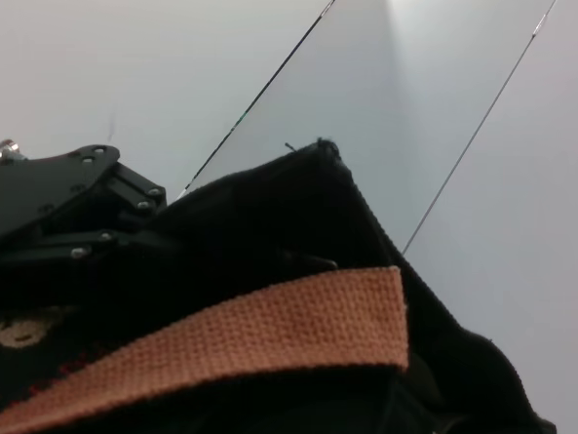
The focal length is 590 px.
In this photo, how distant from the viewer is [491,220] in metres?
0.721

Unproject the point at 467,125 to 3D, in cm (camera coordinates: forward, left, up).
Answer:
(81.4, -24.5, 12.6)

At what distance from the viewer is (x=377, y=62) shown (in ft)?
3.151

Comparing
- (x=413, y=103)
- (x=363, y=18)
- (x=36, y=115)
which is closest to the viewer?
(x=36, y=115)

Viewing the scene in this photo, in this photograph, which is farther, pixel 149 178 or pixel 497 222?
pixel 149 178

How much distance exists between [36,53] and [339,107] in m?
0.440

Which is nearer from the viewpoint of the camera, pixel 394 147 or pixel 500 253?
pixel 500 253

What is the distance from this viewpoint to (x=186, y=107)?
3.044 feet

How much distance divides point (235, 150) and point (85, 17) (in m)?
0.304

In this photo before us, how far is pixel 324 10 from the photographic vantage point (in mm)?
1087

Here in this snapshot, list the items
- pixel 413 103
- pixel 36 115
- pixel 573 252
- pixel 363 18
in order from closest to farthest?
pixel 573 252, pixel 36 115, pixel 413 103, pixel 363 18

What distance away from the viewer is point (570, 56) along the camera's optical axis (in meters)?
0.805

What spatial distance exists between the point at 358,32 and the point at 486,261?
20.01 inches

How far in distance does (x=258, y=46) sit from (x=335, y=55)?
0.435 feet

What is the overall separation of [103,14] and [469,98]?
20.23 inches

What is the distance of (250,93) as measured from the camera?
101.6cm

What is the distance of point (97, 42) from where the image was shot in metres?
0.797

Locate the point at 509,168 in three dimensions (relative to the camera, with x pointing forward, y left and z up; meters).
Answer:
(0.751, -0.279, 0.062)

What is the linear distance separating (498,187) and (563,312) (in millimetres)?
179

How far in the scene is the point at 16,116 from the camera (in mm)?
746

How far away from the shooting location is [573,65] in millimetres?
795

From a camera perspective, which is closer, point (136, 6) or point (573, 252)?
point (573, 252)

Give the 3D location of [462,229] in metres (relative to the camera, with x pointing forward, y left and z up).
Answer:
(0.729, -0.214, -0.016)
